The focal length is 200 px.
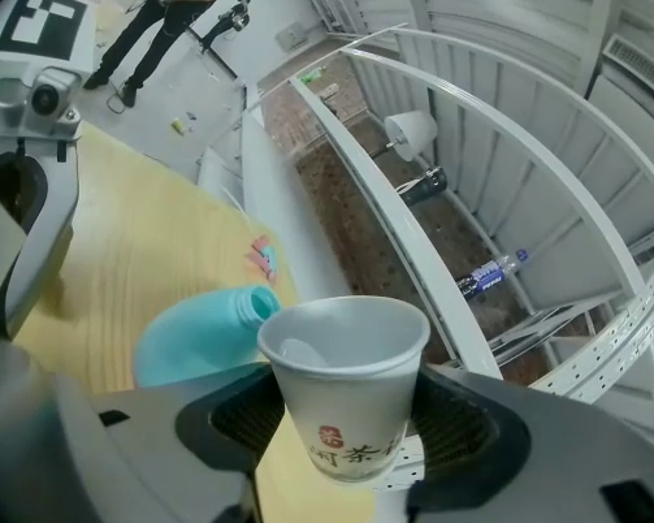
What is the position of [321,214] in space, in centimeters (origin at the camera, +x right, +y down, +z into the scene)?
(-4.1, -34.7, 142.3)

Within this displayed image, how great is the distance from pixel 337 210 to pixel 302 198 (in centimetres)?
25.6

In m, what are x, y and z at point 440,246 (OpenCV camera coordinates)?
(0.612, -0.085, 0.964)

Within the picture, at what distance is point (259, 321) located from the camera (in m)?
0.100

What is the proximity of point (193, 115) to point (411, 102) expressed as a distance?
7.066 ft

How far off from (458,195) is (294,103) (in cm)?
261.1

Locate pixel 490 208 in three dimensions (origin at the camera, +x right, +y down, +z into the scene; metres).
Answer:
(0.709, -0.239, 0.678)

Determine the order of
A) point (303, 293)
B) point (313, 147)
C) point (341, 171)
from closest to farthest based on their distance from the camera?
1. point (303, 293)
2. point (341, 171)
3. point (313, 147)

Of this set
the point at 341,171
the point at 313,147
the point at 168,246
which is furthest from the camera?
the point at 313,147

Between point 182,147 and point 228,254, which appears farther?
point 182,147

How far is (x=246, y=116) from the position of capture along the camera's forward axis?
46.17 inches

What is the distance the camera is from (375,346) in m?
0.096

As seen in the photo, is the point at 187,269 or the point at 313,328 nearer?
the point at 313,328

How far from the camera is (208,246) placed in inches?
10.76

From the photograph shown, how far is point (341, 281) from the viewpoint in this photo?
1.068m

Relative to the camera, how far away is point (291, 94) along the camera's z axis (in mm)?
2530

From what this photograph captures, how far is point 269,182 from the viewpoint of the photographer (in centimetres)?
94.7

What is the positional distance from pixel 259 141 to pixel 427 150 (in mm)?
1021

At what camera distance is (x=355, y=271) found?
1.154m

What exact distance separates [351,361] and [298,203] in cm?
116.2

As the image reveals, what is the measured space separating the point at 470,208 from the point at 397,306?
107.1 cm

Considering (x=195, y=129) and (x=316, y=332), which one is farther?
(x=195, y=129)

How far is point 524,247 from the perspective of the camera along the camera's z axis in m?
0.547
